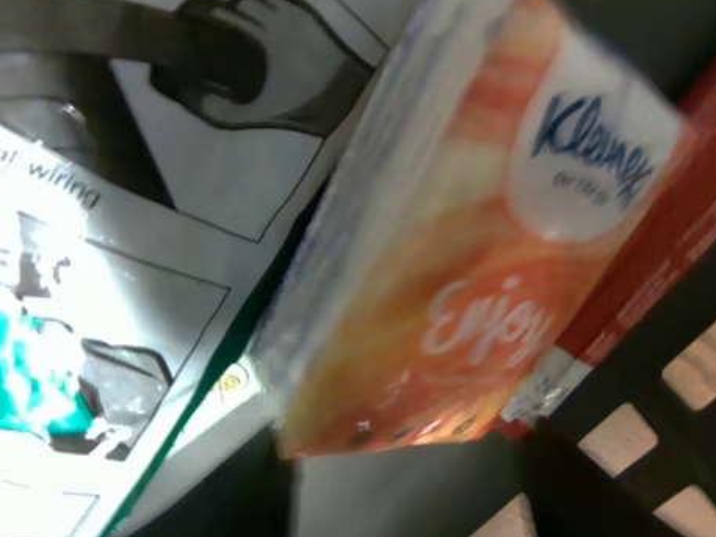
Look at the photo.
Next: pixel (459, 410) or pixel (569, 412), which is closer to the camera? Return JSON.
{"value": "pixel (459, 410)"}
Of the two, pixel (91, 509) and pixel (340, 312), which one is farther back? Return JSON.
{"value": "pixel (91, 509)"}
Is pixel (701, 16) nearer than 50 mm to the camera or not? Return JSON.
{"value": false}
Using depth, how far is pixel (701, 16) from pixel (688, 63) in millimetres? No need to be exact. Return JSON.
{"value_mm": 8}
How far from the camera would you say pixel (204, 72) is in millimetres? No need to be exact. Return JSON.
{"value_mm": 69}
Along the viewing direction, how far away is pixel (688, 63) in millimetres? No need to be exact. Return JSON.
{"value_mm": 91}
